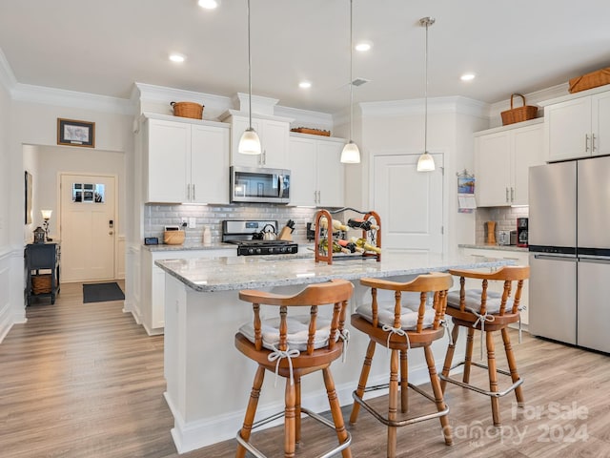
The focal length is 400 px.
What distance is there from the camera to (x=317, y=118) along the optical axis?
564cm

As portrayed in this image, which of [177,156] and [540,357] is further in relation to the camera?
[177,156]

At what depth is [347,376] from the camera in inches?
103

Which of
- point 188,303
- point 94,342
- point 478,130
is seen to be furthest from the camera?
point 478,130

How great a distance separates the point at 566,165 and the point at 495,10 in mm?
1706

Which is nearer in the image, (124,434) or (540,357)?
(124,434)

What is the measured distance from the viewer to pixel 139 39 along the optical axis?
3.31 m

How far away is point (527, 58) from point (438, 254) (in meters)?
2.13

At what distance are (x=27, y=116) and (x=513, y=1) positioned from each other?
483 centimetres

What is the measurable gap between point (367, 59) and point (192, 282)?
2.90m

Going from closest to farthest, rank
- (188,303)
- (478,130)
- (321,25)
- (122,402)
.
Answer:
(188,303), (122,402), (321,25), (478,130)

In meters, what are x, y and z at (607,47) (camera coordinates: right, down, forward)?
(2.59, -1.55, 3.45)

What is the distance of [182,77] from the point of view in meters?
4.16

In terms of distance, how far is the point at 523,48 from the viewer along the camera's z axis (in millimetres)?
3494

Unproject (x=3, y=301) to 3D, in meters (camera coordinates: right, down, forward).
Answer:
(-3.11, 0.74, 4.16)

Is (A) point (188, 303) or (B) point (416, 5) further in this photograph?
(B) point (416, 5)

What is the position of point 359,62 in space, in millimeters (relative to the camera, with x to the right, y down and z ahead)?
(521, -1580, 3832)

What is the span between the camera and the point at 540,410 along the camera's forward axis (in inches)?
99.2

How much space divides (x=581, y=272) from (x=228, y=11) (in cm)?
372

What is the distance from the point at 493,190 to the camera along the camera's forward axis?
4887 millimetres

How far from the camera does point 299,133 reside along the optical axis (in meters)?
5.21

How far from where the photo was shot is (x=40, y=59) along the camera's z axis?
373 centimetres

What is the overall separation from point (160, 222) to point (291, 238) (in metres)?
1.59
